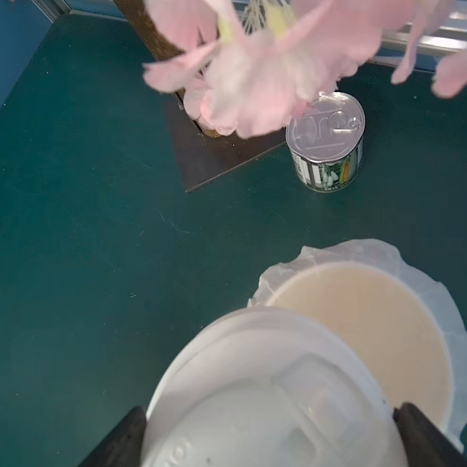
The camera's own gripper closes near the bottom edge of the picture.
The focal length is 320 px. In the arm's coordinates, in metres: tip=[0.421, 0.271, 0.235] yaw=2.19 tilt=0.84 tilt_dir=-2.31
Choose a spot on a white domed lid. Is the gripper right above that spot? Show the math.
White domed lid: at (268, 453)
Where the gripper would land: (266, 435)
Gap right in the image ≈ 0.006 m
Gap up in the image ≈ 0.000 m
Image right, in the arm's axes = (cos(yaw), sin(yaw)) = (cos(2.19), sin(2.19)) = (-0.580, 0.814)
Image up, in the arm's axes = (-sin(yaw), cos(yaw)) = (-0.814, -0.580)
Move = gap right × image right + gap up × image up = 0.006 × (-0.580, 0.814) + 0.000 × (-0.814, -0.580) = (-0.003, 0.005) m
New position = tip + move = (0.421, 0.271) + (-0.003, 0.005) = (0.418, 0.276) m
Distance to move = √((-0.003)² + 0.005²) = 0.006 m
Lined up (within 0.02 m)? 0.006 < 0.02, so yes
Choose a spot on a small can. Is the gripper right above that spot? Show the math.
Small can: at (326, 143)
Where the gripper would land: (266, 435)
Gap right in the image ≈ 0.022 m
Gap up in the image ≈ 0.214 m
Image right, in the arm's axes = (cos(yaw), sin(yaw)) = (cos(2.19), sin(2.19)) = (-0.580, 0.814)
Image up, in the arm's axes = (-sin(yaw), cos(yaw)) = (-0.814, -0.580)
Move = gap right × image right + gap up × image up = 0.022 × (-0.580, 0.814) + 0.214 × (-0.814, -0.580) = (-0.187, -0.106) m
New position = tip + move = (0.421, 0.271) + (-0.187, -0.106) = (0.234, 0.165) m
Distance to move = √((-0.187)² + (-0.106)²) = 0.215 m
Lined up (within 0.02 m)? 0.215 ≥ 0.02, so no
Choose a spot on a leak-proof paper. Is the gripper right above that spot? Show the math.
Leak-proof paper: at (460, 335)
Where the gripper would land: (266, 435)
Gap right in the image ≈ 0.076 m
Gap up in the image ≈ 0.032 m
Image right, in the arm's axes = (cos(yaw), sin(yaw)) = (cos(2.19), sin(2.19)) = (-0.580, 0.814)
Image up, in the arm's axes = (-sin(yaw), cos(yaw)) = (-0.814, -0.580)
Move = gap right × image right + gap up × image up = 0.076 × (-0.580, 0.814) + 0.032 × (-0.814, -0.580) = (-0.070, 0.043) m
New position = tip + move = (0.421, 0.271) + (-0.070, 0.043) = (0.351, 0.314) m
Distance to move = √((-0.070)² + 0.043²) = 0.082 m
Lined up (within 0.02 m)? 0.082 ≥ 0.02, so no
